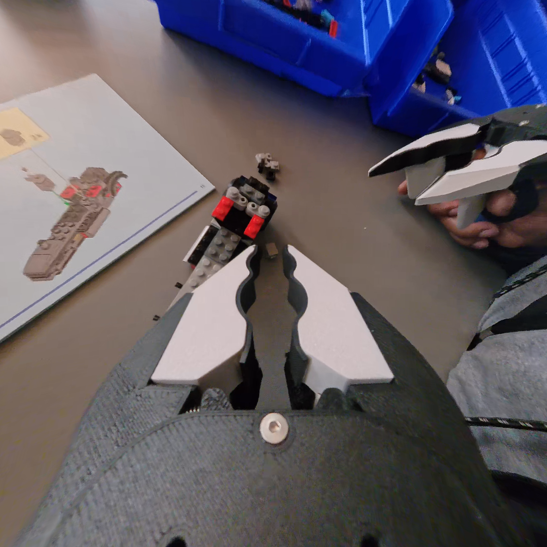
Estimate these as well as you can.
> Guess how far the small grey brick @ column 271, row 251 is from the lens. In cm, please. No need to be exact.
~18 centimeters
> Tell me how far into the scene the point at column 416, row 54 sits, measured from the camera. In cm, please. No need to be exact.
~22 centimeters
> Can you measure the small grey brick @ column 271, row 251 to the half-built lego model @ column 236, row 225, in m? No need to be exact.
~0.03 meters
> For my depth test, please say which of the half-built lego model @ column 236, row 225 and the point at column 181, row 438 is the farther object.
the half-built lego model @ column 236, row 225
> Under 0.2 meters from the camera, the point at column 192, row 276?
yes
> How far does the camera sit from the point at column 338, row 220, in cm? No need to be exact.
~22 centimeters
